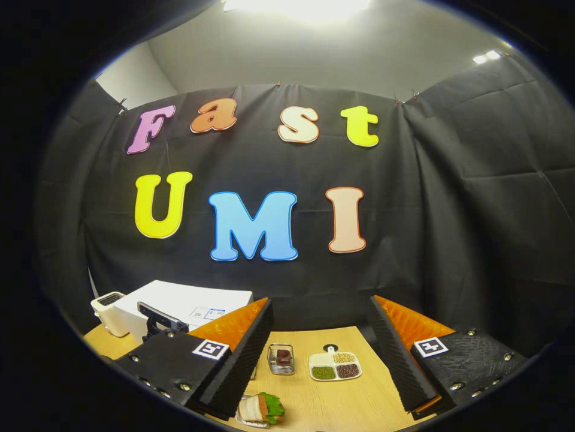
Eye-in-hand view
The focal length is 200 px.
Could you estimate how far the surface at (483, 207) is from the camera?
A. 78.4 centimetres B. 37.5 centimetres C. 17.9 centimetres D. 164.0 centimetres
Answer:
B.
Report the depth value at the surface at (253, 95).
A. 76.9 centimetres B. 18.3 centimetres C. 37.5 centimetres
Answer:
A.
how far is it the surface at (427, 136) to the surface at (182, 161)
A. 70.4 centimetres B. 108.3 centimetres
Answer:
B.
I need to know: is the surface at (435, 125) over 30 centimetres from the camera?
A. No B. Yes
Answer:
B.
